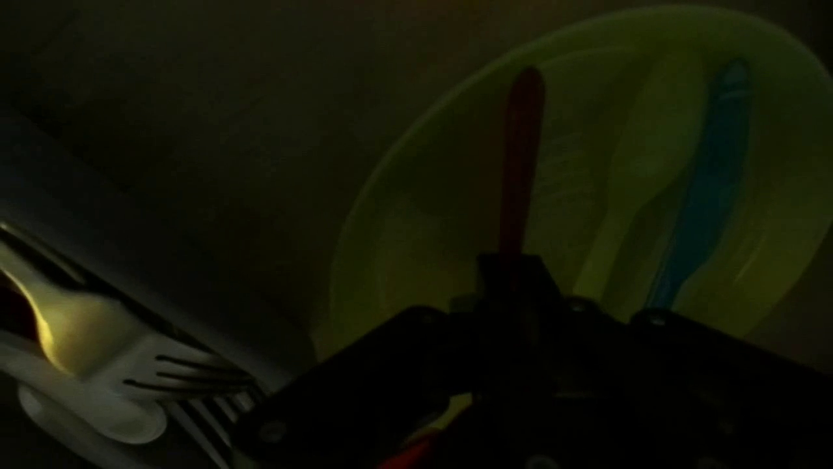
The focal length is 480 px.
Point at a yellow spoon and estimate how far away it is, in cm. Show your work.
Pixel: (660, 134)
Edges: (610, 165), (667, 186)
Size in the image = √((667 − 610)² + (186 − 165)²) = 61 px
Real size ≈ 2.1 cm
Depth = focal length × real size ÷ size in the image = 480 × 2.1 ÷ 61 = 16.5 cm
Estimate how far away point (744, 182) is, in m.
0.173
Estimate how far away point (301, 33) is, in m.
0.125
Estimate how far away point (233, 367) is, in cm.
13.7
